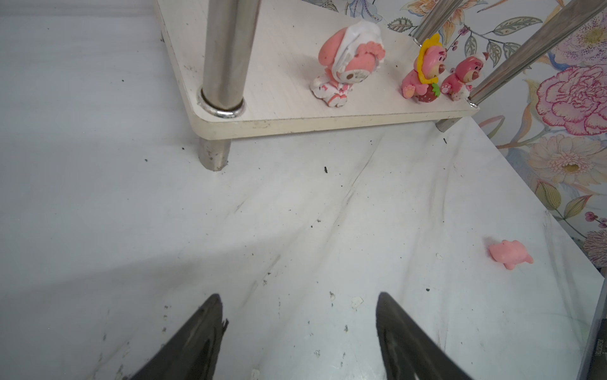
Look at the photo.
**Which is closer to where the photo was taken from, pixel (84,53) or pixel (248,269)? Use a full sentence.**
Between pixel (248,269) and pixel (84,53), the nearer to the camera turns out to be pixel (248,269).

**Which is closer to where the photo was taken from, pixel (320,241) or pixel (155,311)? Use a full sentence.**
Between pixel (155,311) and pixel (320,241), the nearer to the camera turns out to be pixel (155,311).

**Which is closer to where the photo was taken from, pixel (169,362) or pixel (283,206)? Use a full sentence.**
Between pixel (283,206) and pixel (169,362), the nearer to the camera turns out to be pixel (169,362).

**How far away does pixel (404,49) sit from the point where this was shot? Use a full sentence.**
Looking through the camera, pixel (404,49) is about 15.1 in away.

